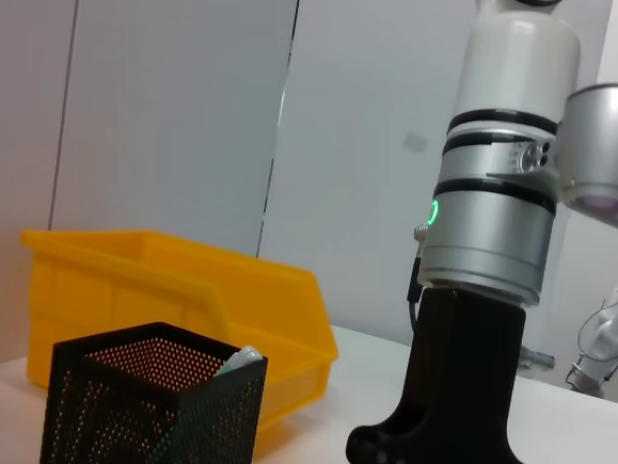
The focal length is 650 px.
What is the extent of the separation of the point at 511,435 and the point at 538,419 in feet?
0.232

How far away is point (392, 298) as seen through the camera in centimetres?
89.0

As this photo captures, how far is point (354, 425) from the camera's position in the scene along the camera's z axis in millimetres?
552

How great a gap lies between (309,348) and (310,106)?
47.5 cm

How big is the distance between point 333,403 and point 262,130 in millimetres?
432

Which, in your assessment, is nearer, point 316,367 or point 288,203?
point 316,367

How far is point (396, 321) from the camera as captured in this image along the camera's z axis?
2.919ft

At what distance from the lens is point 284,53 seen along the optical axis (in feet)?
2.982

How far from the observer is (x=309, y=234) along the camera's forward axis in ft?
3.041

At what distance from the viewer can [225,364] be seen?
31.4cm

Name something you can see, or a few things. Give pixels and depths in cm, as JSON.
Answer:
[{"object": "pen holder", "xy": [151, 417], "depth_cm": 26.9}]

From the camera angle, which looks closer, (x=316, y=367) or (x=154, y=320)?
(x=154, y=320)

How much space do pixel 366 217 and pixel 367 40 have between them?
241mm

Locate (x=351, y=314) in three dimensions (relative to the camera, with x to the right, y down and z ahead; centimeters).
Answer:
(6.0, 11.6, 91.0)

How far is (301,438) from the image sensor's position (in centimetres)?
50.6

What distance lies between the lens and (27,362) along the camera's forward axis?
518 mm

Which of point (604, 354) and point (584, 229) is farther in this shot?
point (584, 229)

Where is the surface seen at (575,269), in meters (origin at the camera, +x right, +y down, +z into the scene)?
(0.947, 0.133, 2.334)
